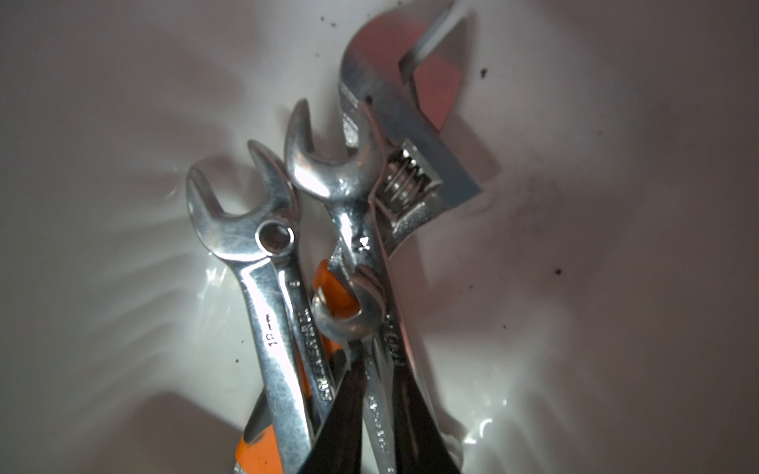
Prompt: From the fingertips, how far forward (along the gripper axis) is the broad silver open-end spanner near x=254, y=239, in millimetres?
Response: 14

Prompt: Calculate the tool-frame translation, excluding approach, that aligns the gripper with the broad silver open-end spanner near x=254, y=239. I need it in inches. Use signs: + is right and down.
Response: -1.6, -1.9

